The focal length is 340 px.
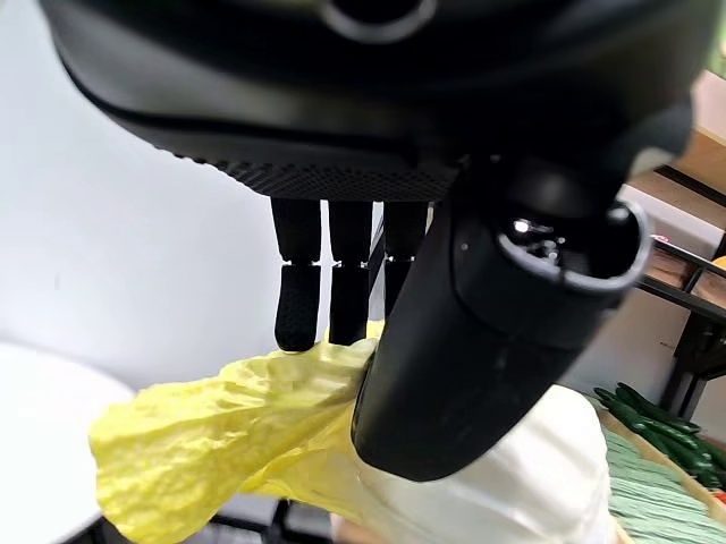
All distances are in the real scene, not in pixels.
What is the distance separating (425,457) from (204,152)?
0.081 m

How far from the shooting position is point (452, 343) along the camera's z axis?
6.4cm

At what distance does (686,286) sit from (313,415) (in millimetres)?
857

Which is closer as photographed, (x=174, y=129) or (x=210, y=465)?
(x=174, y=129)

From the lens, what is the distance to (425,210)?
4.99 inches

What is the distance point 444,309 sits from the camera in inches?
2.48

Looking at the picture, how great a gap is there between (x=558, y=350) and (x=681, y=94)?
0.135 ft

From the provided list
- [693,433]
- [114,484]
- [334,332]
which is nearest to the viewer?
[114,484]

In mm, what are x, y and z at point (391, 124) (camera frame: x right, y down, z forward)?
(2, -24, 52)

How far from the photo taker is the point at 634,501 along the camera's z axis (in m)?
0.534

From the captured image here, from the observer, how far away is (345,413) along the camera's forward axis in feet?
0.381

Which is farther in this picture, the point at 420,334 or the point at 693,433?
the point at 693,433

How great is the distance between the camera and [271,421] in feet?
0.370

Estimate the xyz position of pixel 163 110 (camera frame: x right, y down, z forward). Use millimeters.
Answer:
(-32, -26, 52)

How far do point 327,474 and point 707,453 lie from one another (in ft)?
3.644

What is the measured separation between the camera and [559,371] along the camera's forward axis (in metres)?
0.065

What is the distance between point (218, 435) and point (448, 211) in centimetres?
10.4

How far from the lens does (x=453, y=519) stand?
0.597 feet

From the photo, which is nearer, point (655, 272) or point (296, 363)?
point (296, 363)

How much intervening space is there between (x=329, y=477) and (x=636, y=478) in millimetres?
730

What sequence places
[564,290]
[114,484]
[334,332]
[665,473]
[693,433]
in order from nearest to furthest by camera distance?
1. [564,290]
2. [114,484]
3. [334,332]
4. [665,473]
5. [693,433]

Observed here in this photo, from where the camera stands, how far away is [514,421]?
0.240ft

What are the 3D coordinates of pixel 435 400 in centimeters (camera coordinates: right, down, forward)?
(1.2, 2.4, 7.2)
